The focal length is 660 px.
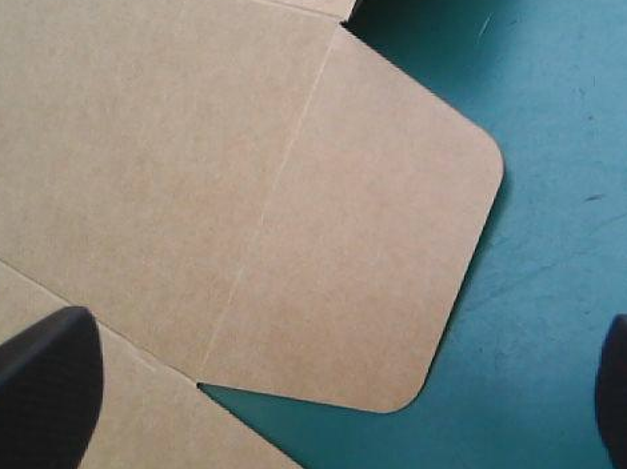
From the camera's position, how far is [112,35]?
38.4cm

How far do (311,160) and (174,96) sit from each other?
0.307 ft

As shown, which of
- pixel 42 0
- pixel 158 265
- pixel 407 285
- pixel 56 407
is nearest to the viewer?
pixel 56 407

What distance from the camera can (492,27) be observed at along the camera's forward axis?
0.293m

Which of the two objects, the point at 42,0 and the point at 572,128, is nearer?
the point at 572,128

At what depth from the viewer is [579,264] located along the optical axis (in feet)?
0.846

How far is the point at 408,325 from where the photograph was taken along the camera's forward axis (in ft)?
0.919

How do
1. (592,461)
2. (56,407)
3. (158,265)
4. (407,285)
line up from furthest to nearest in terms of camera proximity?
(158,265), (407,285), (592,461), (56,407)

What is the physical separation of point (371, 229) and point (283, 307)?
0.054 metres

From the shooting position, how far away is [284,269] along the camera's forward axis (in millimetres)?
308

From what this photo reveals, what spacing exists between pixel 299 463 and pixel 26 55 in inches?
11.53

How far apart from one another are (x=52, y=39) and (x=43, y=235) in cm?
12.3

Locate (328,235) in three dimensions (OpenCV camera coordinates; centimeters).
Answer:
(0.7, 0.0, 30.3)

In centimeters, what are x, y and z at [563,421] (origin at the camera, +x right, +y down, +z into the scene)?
(9.4, 7.0, 25.0)

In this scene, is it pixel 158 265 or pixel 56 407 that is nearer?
pixel 56 407

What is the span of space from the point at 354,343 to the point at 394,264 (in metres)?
0.038

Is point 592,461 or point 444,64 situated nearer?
point 592,461

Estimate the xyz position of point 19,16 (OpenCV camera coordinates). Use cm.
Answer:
(-18.5, -13.8, 41.9)

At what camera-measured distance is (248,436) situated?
0.299 meters

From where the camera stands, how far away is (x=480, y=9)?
297 mm

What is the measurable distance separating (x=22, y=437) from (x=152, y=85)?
0.290 m

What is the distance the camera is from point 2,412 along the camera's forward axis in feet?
0.308

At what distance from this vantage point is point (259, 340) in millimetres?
306
